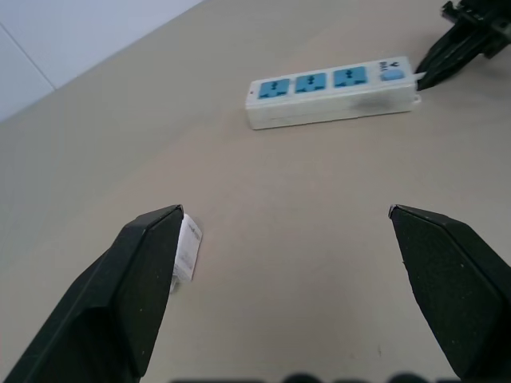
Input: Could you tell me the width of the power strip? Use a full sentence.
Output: The real width of the power strip is roughly 5.6 cm.
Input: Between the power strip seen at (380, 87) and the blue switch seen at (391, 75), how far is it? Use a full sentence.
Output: The direct distance between the blue switch seen at (391, 75) and the power strip seen at (380, 87) works out to 1.9 cm.
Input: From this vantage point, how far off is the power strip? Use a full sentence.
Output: The range from the camera to the power strip is 29.8 cm.
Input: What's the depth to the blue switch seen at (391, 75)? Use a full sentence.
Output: From the viewpoint of this photo, the blue switch seen at (391, 75) is 30.3 cm away.
